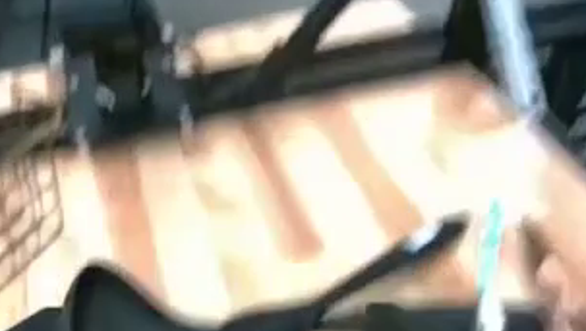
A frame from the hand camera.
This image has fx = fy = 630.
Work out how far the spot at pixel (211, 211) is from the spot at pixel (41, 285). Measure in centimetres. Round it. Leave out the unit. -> 16
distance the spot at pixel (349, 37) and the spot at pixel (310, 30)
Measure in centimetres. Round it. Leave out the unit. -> 12
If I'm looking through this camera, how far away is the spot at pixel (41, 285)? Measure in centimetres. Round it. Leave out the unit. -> 48
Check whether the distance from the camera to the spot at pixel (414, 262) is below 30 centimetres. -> nope
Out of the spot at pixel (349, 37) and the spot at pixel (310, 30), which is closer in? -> spot at pixel (310, 30)
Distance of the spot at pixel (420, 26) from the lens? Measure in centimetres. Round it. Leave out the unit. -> 77
